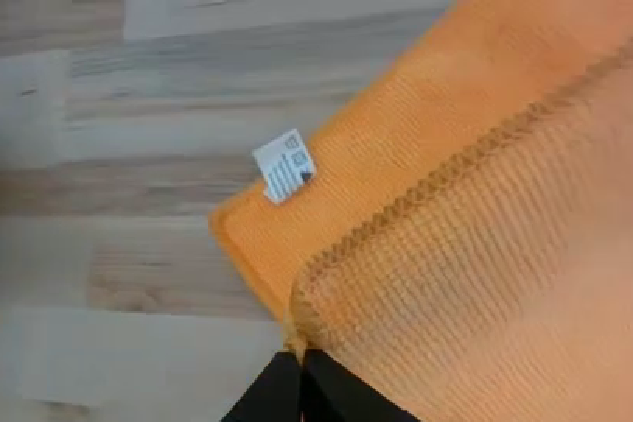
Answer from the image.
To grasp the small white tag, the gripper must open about 2cm.
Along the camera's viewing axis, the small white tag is 21cm out.
